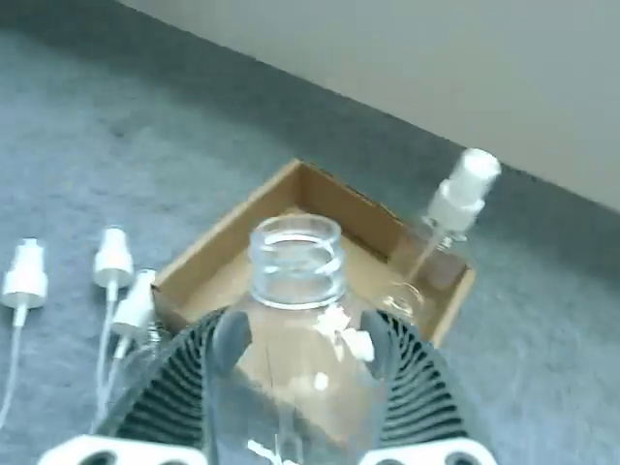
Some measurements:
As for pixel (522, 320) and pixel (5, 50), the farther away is pixel (5, 50).
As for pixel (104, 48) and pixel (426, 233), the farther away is pixel (104, 48).
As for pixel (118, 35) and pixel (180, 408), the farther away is pixel (118, 35).
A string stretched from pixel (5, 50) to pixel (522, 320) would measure 52.1 centimetres.
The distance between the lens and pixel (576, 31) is 34.8 centimetres.
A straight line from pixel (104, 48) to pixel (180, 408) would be 46.0 centimetres long.
